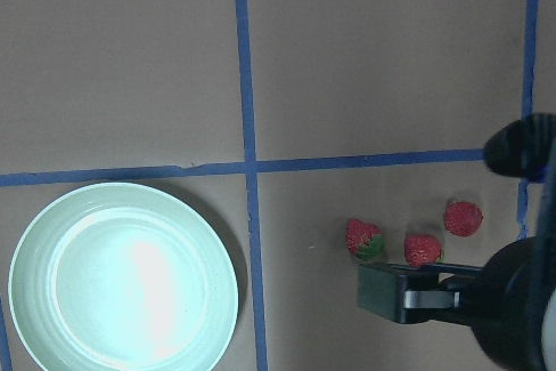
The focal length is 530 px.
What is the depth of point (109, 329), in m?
0.488
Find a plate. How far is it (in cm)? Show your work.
Location: (124, 297)
Endpoints: (9, 293), (237, 293)
Apparent size = 237 - 9 = 228 px
Actual size ~ 19.8 cm
Distance = focal length * actual size / apparent size = 530 * 19.8 / 228 = 46.0 cm
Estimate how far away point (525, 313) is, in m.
0.214
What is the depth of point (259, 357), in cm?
50.2
